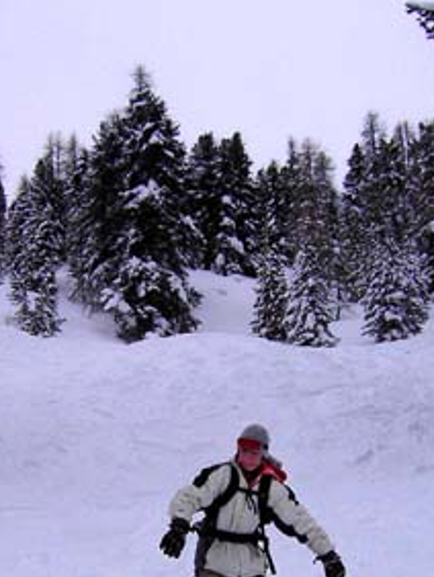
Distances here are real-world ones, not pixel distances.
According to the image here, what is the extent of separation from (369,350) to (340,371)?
4529 millimetres

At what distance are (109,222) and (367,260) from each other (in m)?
21.6

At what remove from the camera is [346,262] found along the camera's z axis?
63.6m

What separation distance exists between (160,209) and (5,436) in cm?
2080

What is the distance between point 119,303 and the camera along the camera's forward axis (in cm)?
3566

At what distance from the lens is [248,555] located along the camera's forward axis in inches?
237

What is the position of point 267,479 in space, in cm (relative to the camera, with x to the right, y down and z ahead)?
(40, 152, 614)

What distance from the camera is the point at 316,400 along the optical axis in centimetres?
1909

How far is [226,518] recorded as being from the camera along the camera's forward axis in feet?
19.8

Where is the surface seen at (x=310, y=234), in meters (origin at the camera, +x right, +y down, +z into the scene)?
(6.01, -3.44, 51.36)

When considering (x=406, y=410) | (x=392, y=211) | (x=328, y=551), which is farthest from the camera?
(x=392, y=211)

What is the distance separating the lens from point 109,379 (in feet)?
67.7

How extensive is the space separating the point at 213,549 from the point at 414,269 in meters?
47.0

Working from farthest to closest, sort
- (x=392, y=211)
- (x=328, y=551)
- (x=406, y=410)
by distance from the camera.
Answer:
(x=392, y=211)
(x=406, y=410)
(x=328, y=551)

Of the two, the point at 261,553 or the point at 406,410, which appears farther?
the point at 406,410

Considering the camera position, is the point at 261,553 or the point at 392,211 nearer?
the point at 261,553

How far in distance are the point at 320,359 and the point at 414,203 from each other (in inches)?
1875

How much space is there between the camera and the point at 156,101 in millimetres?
38906

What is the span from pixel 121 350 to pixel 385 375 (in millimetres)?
7629

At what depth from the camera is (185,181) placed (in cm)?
4024

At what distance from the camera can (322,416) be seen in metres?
18.0

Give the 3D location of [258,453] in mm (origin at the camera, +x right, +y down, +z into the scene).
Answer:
(332, 1300, 6121)
